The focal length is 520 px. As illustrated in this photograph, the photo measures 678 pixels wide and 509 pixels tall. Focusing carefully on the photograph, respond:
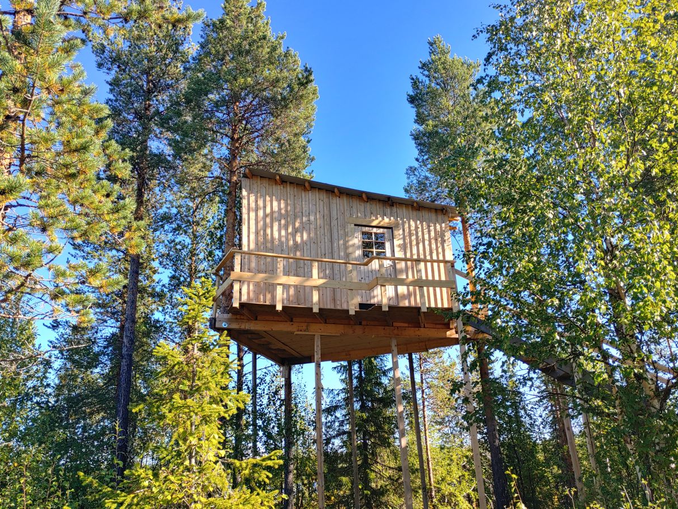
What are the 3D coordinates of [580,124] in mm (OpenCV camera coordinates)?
(4223, -2268, 9183)

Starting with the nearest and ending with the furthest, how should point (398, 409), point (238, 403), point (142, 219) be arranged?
point (238, 403)
point (398, 409)
point (142, 219)

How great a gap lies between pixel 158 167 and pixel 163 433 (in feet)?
27.2

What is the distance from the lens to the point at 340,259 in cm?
1252

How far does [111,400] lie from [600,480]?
1457cm

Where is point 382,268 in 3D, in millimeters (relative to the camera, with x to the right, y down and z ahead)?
(942, 301, 11442)

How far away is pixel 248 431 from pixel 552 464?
912 centimetres

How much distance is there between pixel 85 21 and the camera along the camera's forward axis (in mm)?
9246

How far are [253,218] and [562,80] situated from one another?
272 inches

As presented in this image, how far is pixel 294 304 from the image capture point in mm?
11176

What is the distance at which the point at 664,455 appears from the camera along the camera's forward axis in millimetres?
6859

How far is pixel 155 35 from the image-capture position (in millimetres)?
17254

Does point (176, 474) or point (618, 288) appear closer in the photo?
point (176, 474)

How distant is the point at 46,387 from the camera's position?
57.8ft

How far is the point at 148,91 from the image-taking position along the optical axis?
16.8 m

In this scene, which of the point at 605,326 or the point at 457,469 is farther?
the point at 457,469

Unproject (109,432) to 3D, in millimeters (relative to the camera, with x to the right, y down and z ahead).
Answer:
(-6604, 5136, 15073)

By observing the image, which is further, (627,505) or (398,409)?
(398,409)

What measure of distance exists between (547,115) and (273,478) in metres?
10.8

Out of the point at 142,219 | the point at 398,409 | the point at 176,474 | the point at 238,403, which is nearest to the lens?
the point at 176,474

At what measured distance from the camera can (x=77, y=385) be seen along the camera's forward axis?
722 inches

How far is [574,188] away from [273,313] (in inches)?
253

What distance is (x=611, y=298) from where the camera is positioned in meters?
8.57
